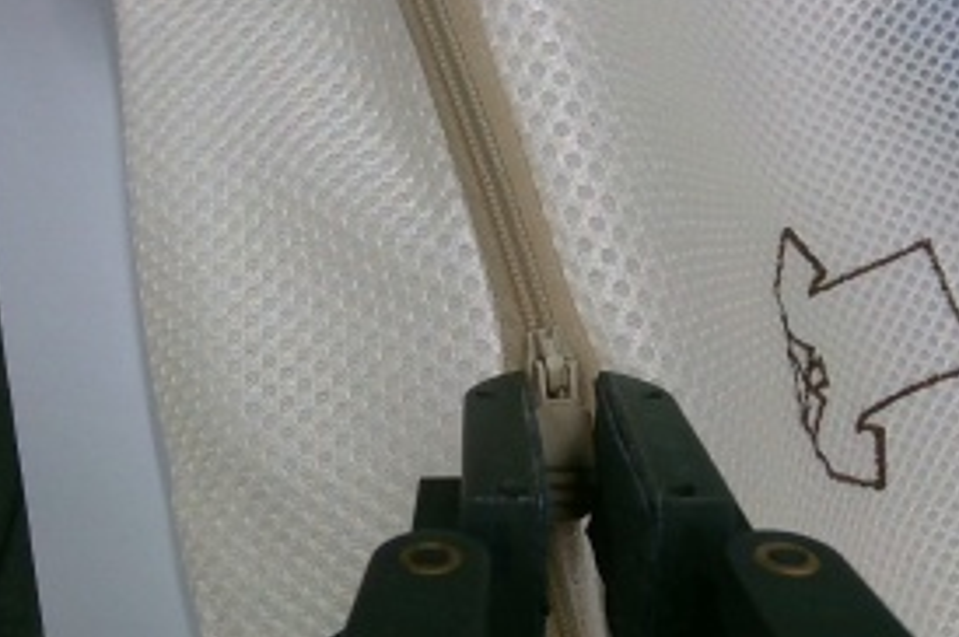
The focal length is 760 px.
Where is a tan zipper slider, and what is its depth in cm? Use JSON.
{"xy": [554, 376], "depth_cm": 9.6}
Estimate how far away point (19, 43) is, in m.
0.169
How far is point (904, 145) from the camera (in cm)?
19.7
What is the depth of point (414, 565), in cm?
6.9
